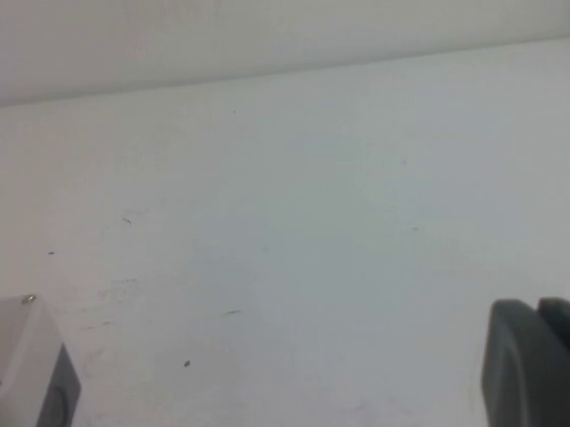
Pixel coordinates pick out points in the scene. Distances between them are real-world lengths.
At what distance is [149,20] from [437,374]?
1.766 ft

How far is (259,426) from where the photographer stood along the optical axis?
0.999ft

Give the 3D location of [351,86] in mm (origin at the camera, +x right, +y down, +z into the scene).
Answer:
(74, -142, 692)

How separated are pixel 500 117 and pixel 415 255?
0.233 m

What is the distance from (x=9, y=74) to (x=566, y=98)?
604 millimetres

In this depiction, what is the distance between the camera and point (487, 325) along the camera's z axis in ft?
1.128

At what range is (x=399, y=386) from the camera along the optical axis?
31.4 cm

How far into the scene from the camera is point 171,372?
1.131 feet

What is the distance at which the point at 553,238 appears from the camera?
405mm

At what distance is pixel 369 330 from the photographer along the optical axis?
35.2 centimetres

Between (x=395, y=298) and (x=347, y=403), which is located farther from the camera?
(x=395, y=298)

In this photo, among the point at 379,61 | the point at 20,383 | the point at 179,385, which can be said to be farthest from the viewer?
the point at 379,61

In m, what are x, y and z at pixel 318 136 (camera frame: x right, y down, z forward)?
(0.032, -0.073, 0.590)

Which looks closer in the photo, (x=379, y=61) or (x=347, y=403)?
(x=347, y=403)

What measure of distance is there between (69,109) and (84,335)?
1.413ft

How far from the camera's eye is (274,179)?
1.730 ft

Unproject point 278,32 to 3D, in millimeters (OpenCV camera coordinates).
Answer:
(-7, -210, 725)

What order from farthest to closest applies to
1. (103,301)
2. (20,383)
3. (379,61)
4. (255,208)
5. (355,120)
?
(379,61)
(355,120)
(255,208)
(103,301)
(20,383)

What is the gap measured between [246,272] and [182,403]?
0.114m

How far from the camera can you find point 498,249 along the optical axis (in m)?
0.402

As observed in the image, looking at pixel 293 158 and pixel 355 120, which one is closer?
pixel 293 158

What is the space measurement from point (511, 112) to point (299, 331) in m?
0.342

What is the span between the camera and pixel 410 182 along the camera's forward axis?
0.492 metres
